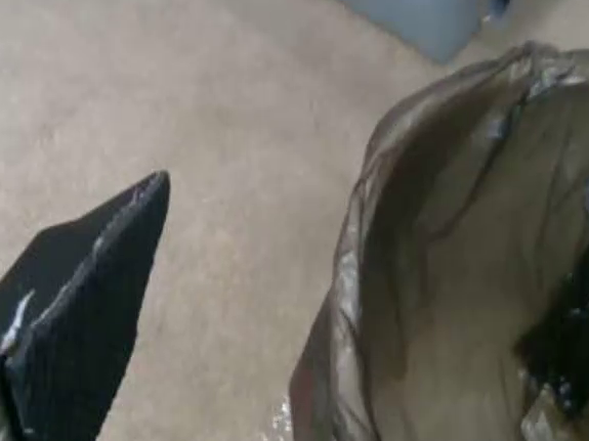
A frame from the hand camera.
Q: Which is at a greater distance from the camera, the spot at (x=478, y=1) or the spot at (x=497, y=83)?
(A) the spot at (x=478, y=1)
(B) the spot at (x=497, y=83)
A: A
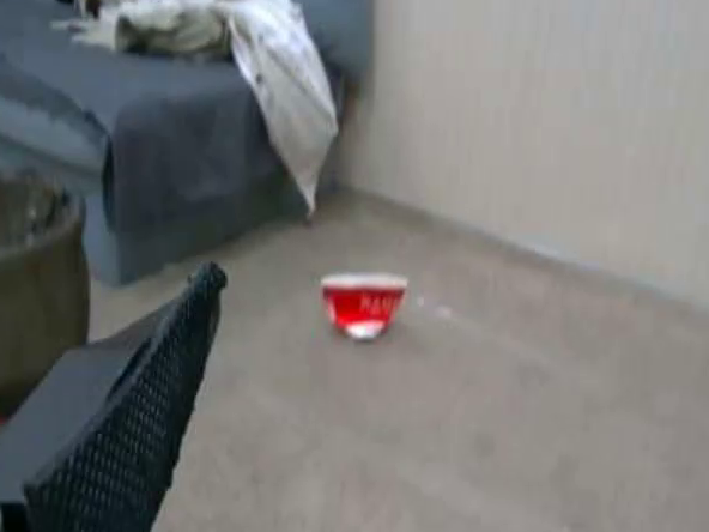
Q: Which is at a greater distance from the camera, the spot at (x=666, y=419) or the spot at (x=434, y=40)?
(A) the spot at (x=666, y=419)
(B) the spot at (x=434, y=40)
A: B
